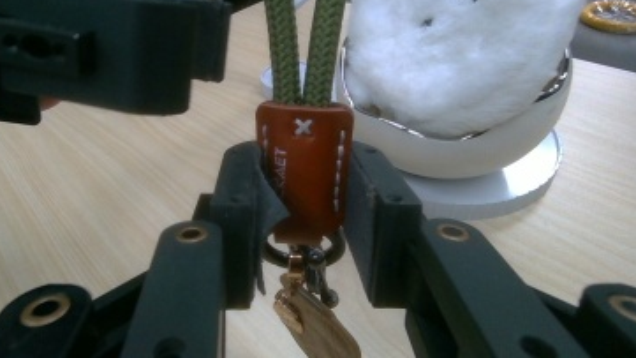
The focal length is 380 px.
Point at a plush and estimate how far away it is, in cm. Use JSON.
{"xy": [469, 0], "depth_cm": 20.0}
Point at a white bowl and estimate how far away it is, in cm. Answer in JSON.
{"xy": [473, 156], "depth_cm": 20.8}
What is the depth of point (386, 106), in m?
0.22
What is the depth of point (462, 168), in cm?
21.9
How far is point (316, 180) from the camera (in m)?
0.08
